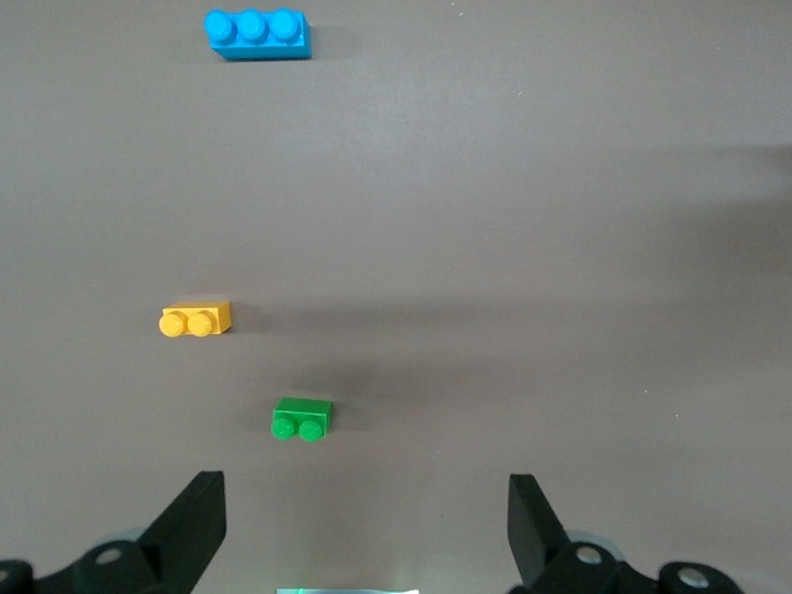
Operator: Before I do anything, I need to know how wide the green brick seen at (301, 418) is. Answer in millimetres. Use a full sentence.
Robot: Measured across, the green brick seen at (301, 418) comes to 67 mm.
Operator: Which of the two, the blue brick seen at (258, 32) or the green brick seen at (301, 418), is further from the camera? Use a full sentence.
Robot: Measured from the camera, the farther of the blue brick seen at (258, 32) and the green brick seen at (301, 418) is the green brick.
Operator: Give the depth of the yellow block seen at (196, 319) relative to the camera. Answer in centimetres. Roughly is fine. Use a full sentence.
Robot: The distance from the camera to the yellow block seen at (196, 319) is 52 cm.
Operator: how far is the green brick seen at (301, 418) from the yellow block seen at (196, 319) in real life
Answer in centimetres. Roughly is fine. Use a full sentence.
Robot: The actual distance between the yellow block seen at (196, 319) and the green brick seen at (301, 418) is close to 16 cm.
